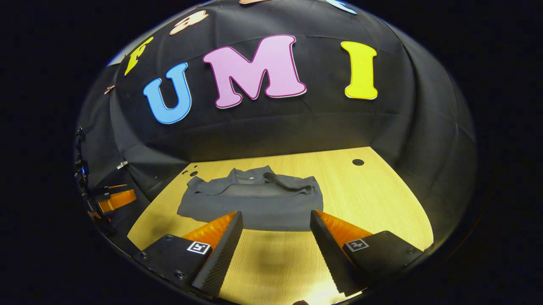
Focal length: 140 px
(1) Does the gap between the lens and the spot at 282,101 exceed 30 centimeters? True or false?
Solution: True.
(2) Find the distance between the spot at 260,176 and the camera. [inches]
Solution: 21.0 inches.
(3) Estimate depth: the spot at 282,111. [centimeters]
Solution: 49.8 centimeters.
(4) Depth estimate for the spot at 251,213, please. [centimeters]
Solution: 36.7 centimeters.
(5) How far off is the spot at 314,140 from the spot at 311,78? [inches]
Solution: 12.3 inches.
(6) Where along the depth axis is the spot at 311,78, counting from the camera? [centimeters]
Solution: 39.3 centimeters.
